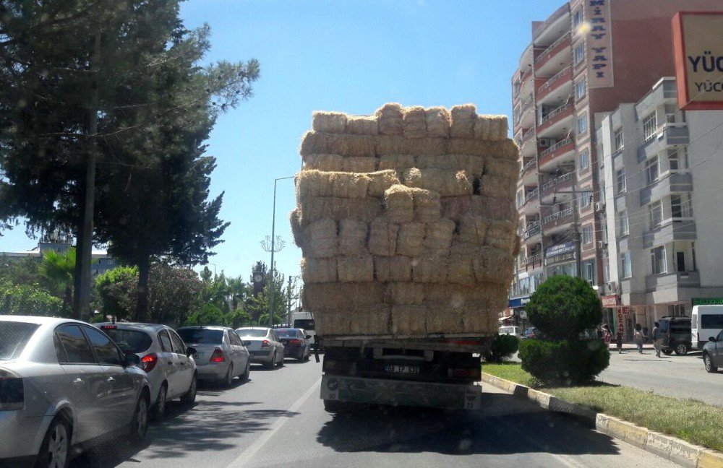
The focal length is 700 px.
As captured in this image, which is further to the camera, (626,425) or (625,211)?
(625,211)

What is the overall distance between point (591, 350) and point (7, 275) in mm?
57347

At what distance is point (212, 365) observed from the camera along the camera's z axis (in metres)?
15.4

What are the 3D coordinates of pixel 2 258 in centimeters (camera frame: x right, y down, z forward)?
(-3628, 252, 7056)

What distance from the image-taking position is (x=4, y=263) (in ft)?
226

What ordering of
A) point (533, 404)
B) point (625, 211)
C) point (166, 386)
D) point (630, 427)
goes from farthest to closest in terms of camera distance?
point (625, 211) → point (533, 404) → point (166, 386) → point (630, 427)

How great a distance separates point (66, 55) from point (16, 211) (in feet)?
27.2

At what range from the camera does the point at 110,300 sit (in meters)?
32.4

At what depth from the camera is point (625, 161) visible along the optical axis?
43.7m

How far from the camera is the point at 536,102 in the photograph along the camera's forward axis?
56406 millimetres

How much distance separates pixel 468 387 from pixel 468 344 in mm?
592

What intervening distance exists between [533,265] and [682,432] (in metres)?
52.4

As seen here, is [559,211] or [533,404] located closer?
[533,404]

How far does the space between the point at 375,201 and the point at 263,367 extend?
51.0 ft

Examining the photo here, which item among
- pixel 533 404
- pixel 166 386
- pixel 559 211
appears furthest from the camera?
pixel 559 211

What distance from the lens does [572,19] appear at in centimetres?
5041

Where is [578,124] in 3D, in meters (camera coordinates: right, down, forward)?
(15.69, -7.94, 50.59)

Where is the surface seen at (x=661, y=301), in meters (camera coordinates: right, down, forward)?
(17.69, 3.99, 41.22)

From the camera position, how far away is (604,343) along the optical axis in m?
13.6

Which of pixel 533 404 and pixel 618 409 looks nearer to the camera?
pixel 618 409

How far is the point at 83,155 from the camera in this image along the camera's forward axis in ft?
48.2

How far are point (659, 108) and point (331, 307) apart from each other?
37012mm

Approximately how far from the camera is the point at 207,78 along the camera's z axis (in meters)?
14.3
